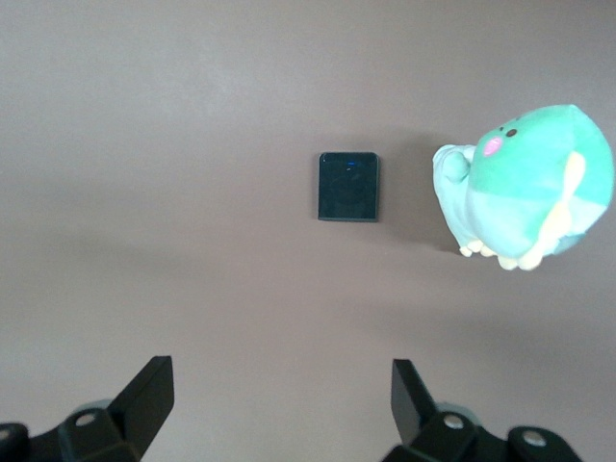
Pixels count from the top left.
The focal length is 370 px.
I'd like the distance from the camera to the spot at pixel <233, 289>. Report lengths in centimeters. No need to be exact.
51

Which is at a greater distance from the camera, the spot at pixel <128, 61> or the spot at pixel <70, 306>?
spot at pixel <70, 306>

camera to the spot at pixel <291, 219> distance pls
Report lengths in centimeters. No need to be exact.
49

which is nearer, the spot at pixel <449, 93> or the spot at pixel <195, 218>
spot at pixel <449, 93>

How far from the spot at pixel <128, 61> is the spot at pixel <233, 289>? Report lengths in centimeters. No need to be exact.
33

Estimate the distance between the camera and the spot at pixel <348, 253>. Report lengths in centimeters. No need to be exact.
48

Estimate the true distance between the spot at pixel <449, 93> and the spot at pixel <348, 253>. Report lengths in centimeters. No need to be exact.
23

